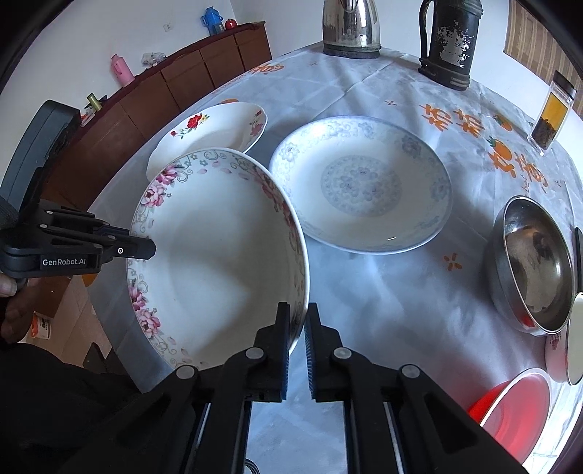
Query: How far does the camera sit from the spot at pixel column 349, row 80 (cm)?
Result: Close to 32.6 centimetres.
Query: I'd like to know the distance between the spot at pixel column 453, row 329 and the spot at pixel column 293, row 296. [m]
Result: Just about 0.140 metres.
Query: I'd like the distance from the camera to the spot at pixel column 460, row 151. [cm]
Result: Close to 22.1 centimetres.
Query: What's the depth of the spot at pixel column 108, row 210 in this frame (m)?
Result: Estimated at 0.268 metres.
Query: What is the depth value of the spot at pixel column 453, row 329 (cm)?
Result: That's 14.4 centimetres.
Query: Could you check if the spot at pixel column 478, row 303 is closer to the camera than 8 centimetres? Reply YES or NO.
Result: NO
